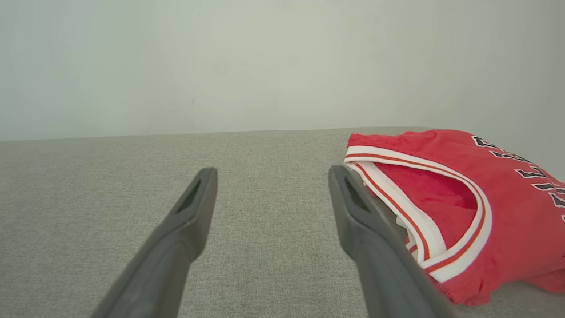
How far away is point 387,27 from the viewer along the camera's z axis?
57.3 cm

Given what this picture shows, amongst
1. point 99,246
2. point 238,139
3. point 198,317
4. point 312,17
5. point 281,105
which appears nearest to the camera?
point 198,317

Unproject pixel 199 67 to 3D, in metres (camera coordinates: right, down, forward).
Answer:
(-0.175, -0.192, 0.593)

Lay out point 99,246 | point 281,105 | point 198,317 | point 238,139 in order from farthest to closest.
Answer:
1. point 281,105
2. point 238,139
3. point 99,246
4. point 198,317

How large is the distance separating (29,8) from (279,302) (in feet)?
2.309

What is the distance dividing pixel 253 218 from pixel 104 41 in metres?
0.523

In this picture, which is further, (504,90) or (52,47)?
(504,90)

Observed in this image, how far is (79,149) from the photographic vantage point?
1.360 ft

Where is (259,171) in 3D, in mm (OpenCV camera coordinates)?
(-29, 15, 351)

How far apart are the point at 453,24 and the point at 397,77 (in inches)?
5.73

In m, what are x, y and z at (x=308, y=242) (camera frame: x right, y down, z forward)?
(0.024, 0.076, 0.253)

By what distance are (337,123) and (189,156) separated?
1.279 feet

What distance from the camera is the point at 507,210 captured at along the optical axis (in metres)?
0.216

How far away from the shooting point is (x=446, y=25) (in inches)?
22.68

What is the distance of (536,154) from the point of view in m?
0.734

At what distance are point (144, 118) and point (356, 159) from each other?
53.5 centimetres

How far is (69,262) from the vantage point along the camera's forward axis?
0.235 m

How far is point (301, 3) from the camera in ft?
1.792

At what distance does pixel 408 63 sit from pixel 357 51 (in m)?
0.120

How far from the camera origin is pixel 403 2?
553mm

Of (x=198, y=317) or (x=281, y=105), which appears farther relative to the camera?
(x=281, y=105)

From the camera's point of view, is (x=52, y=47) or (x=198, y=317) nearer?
(x=198, y=317)

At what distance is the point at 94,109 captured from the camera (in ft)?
2.051
